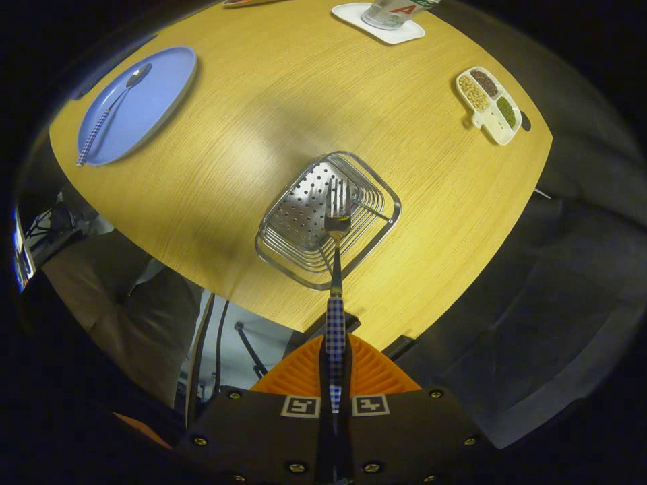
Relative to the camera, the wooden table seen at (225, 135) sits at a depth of 19.8 cm.
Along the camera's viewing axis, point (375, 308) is 32.4 cm out.
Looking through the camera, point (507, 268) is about 34.3 cm away.
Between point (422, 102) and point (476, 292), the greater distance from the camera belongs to point (476, 292).
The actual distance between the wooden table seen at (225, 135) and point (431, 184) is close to 26.2 cm.
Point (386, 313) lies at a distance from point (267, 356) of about 126.1 cm.
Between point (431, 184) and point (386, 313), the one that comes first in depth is point (431, 184).
